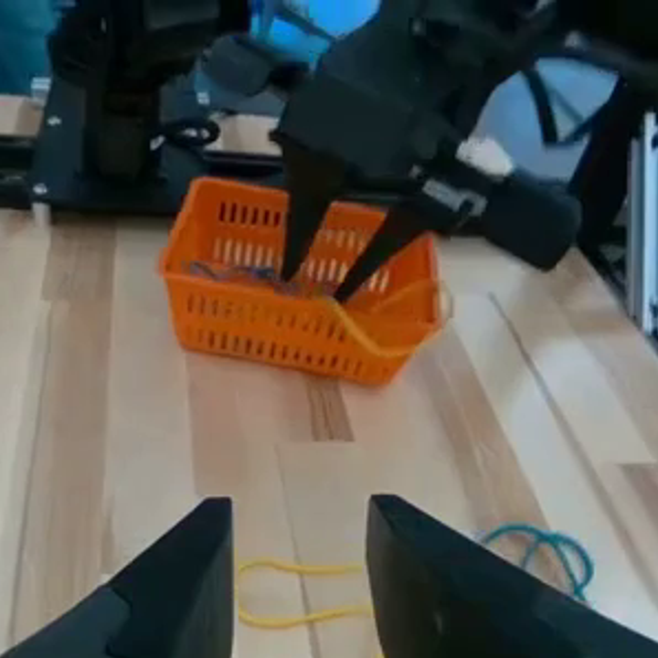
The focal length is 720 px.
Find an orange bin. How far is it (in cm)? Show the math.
Position in the image: (255, 319)
Endpoints: (165, 256), (438, 309)
Span in pixels = √((438 − 165)² + (309 − 256)²) = 278 px
Physical span ≈ 15.4 cm
Distance from the camera = focal length × physical span ÷ span in pixels = 720 × 15.4 ÷ 278 = 39.9 cm
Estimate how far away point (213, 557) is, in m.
0.082
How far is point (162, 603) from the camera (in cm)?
7.1
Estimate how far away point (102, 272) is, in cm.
46.6
